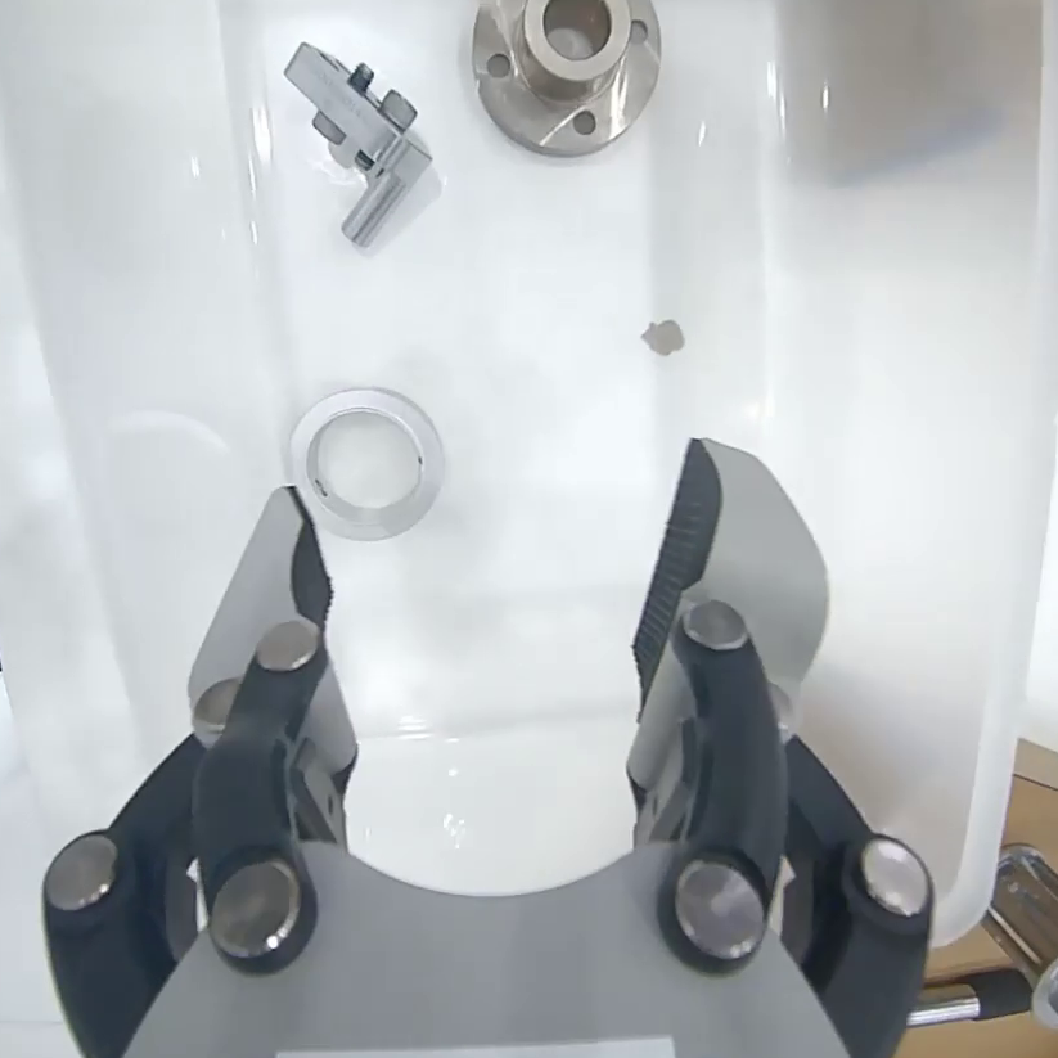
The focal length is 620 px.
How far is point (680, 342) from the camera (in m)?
0.21
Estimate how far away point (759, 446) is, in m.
0.22
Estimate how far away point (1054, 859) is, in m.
0.26
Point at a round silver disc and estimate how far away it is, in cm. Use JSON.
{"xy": [590, 31], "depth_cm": 17.0}
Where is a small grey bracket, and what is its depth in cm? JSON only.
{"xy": [367, 134], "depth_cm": 17.5}
